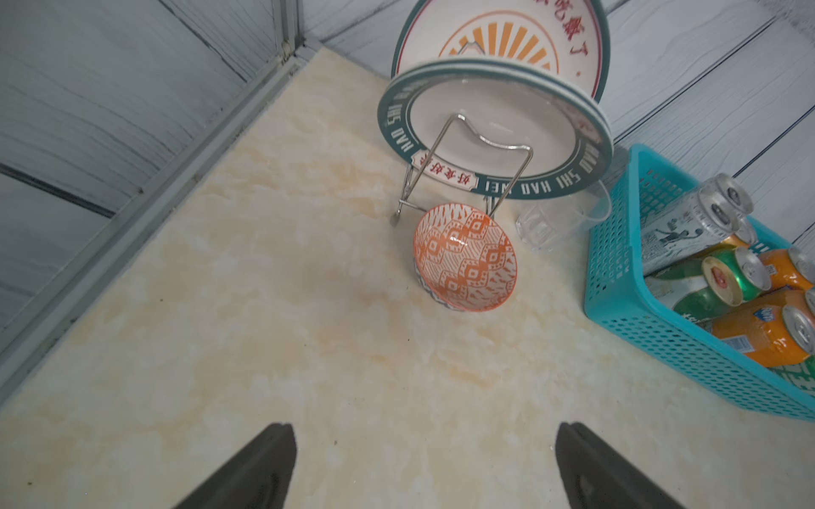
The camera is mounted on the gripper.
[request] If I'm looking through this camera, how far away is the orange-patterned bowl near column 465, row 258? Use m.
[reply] 0.337 meters
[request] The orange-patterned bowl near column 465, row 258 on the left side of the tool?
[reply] no
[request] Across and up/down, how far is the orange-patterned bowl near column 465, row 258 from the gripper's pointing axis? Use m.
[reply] right by 0.057 meters, then down by 0.054 meters
